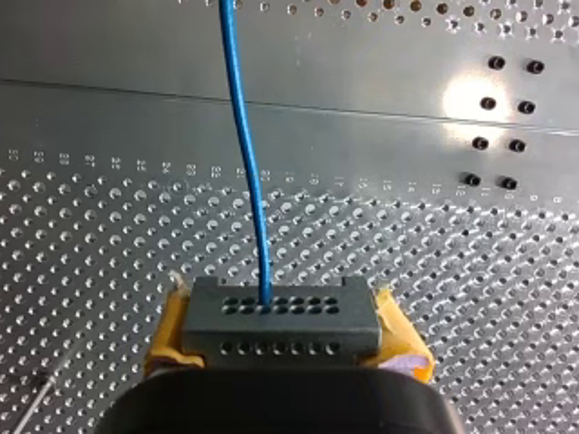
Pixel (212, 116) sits 42cm from the camera.
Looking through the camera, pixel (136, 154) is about 43cm away.
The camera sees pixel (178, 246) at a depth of 45cm.
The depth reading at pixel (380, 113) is 43cm.
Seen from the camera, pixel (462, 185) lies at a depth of 45cm.
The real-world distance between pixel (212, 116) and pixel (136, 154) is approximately 7cm.
